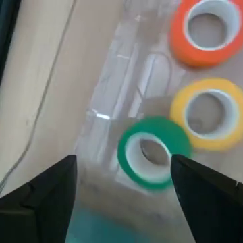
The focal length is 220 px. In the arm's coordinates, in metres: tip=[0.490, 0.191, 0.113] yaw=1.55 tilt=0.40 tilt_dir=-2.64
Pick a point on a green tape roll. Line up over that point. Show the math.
Green tape roll: pixel (152, 152)
Spot straight below the gripper: (134, 145)
Offset right in the picture ≈ 0.015 m
Offset up in the picture ≈ -0.009 m
Picture right, in the arm's axes = (cos(yaw), sin(yaw)) = (cos(1.55), sin(1.55)) = (0.021, 1.000)
Picture up, in the arm's axes = (-sin(yaw), cos(yaw)) = (-1.000, 0.021)
Move = offset right × picture right + offset up × picture up = 0.015 × (0.021, 1.000) + (-0.009) × (-1.000, 0.021) = (0.009, 0.015) m
New position = tip + move = (0.490, 0.191) + (0.009, 0.015) = (0.499, 0.206) m
Distance to move = √(0.009² + 0.015²) = 0.017 m
Already lined up (within 0.02 m)? 0.017 < 0.02, so yes
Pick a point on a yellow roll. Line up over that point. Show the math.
Yellow roll: pixel (213, 113)
Spot straight below the gripper: (134, 145)
Offset right in the picture ≈ 0.070 m
Offset up in the picture ≈ 0.027 m
Picture right, in the arm's axes = (cos(yaw), sin(yaw)) = (cos(1.55), sin(1.55)) = (0.021, 1.000)
Picture up, in the arm's axes = (-sin(yaw), cos(yaw)) = (-1.000, 0.021)
Move = offset right × picture right + offset up × picture up = 0.070 × (0.021, 1.000) + 0.027 × (-1.000, 0.021) = (-0.026, 0.071) m
New position = tip + move = (0.490, 0.191) + (-0.026, 0.071) = (0.464, 0.262) m
Distance to move = √((-0.026)² + 0.071²) = 0.076 m
Already lined up (within 0.02 m)? 0.076 ≥ 0.02, so no
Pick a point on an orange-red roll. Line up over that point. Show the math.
Orange-red roll: pixel (211, 28)
Spot straight below the gripper: (134, 145)
Offset right in the picture ≈ 0.069 m
Offset up in the picture ≈ 0.105 m
Picture right, in the arm's axes = (cos(yaw), sin(yaw)) = (cos(1.55), sin(1.55)) = (0.021, 1.000)
Picture up, in the arm's axes = (-sin(yaw), cos(yaw)) = (-1.000, 0.021)
Move = offset right × picture right + offset up × picture up = 0.069 × (0.021, 1.000) + 0.105 × (-1.000, 0.021) = (-0.104, 0.071) m
New position = tip + move = (0.490, 0.191) + (-0.104, 0.071) = (0.386, 0.262) m
Distance to move = √((-0.104)² + 0.071²) = 0.126 m
Already lined up (within 0.02 m)? 0.126 ≥ 0.02, so no
